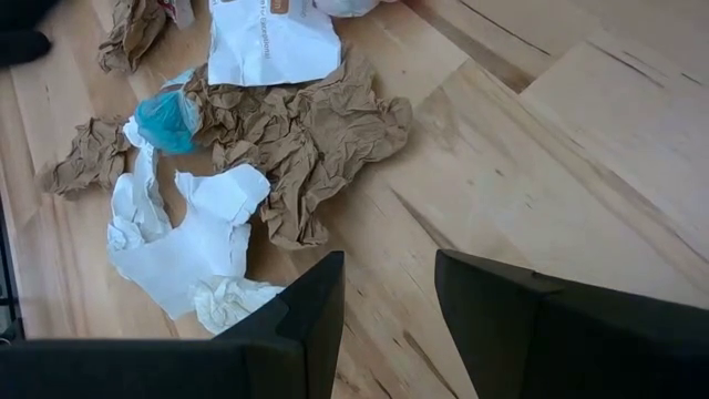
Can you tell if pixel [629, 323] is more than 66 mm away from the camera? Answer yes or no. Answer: No
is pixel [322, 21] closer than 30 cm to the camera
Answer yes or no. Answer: Yes
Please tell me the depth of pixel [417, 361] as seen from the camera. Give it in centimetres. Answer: 15.2 cm
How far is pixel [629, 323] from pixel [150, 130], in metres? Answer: 0.231 m
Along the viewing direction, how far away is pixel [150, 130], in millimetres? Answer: 207 mm
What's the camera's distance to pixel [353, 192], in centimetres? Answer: 18.2 cm
